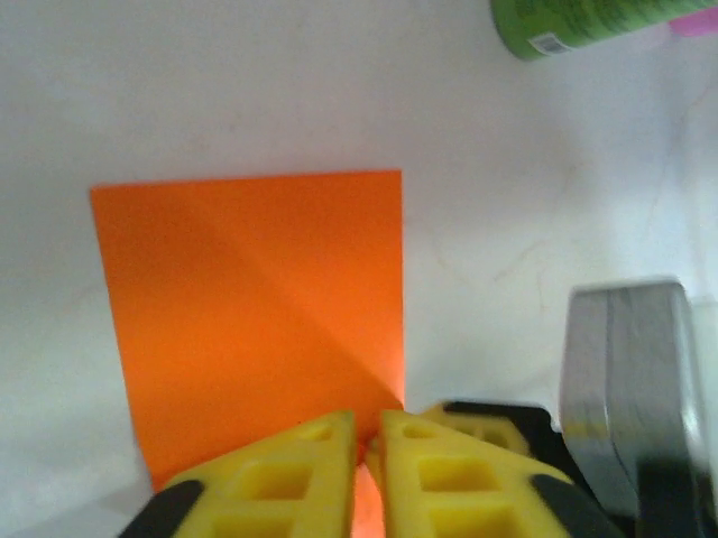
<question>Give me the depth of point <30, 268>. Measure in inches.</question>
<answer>4.4</answer>
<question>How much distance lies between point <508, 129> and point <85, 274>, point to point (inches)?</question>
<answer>7.2</answer>
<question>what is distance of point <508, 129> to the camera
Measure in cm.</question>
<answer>20.7</answer>
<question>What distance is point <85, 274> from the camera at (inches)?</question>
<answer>4.6</answer>
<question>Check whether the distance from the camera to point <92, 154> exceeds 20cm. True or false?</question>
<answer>False.</answer>
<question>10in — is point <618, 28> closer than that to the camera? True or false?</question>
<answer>True.</answer>
